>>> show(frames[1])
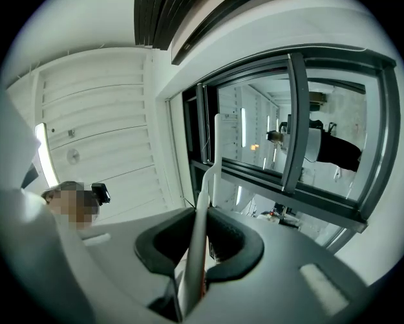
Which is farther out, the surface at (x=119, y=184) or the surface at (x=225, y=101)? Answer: surface at (x=225, y=101)
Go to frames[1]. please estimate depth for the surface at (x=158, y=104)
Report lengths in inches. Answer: 46.8
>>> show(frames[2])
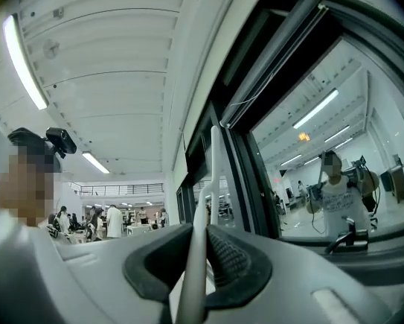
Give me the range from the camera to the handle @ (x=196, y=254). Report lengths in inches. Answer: 3.1
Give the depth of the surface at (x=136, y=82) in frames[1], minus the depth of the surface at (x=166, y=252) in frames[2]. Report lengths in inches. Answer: 41.2
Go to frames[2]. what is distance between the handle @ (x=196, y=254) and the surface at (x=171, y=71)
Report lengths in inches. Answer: 68.3
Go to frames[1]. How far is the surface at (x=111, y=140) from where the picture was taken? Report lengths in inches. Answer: 45.0
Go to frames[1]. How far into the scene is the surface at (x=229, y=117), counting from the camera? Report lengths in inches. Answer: 101.9
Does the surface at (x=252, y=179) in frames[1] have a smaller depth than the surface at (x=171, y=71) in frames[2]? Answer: yes
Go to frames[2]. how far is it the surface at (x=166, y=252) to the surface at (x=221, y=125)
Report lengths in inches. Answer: 27.5
